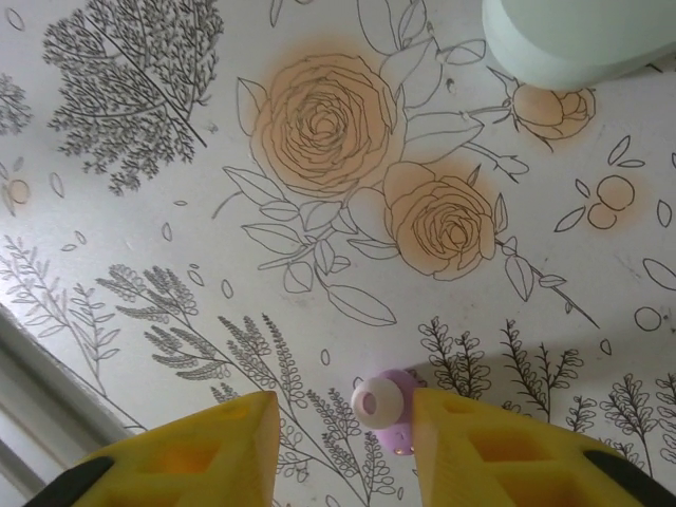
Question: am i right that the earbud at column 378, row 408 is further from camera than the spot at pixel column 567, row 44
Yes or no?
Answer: yes

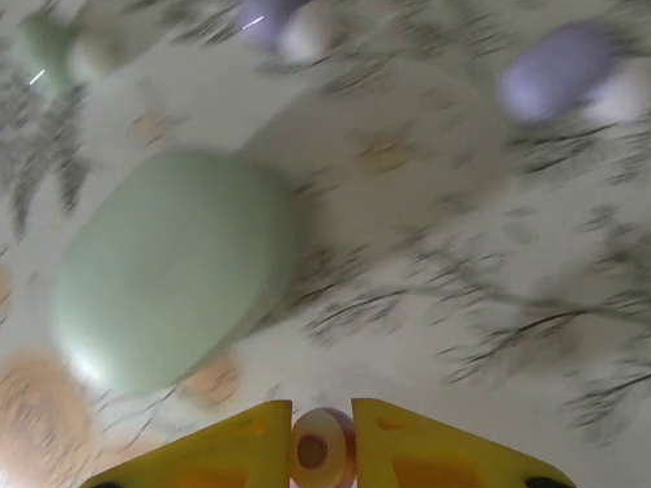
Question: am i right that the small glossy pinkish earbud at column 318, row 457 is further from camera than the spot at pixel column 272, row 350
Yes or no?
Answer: no

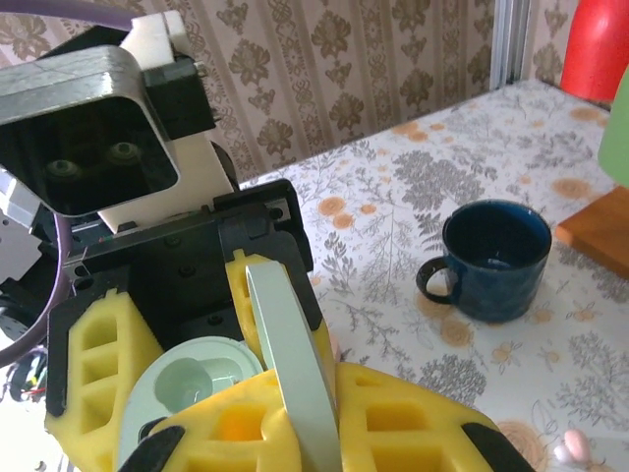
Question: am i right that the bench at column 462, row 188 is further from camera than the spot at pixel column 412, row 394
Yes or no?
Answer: yes

